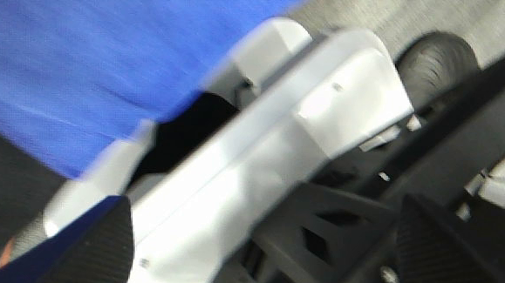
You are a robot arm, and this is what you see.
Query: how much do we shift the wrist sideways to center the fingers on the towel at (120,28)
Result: 67 millimeters left, roughly.
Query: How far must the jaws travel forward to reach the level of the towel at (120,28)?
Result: 105 millimeters forward.
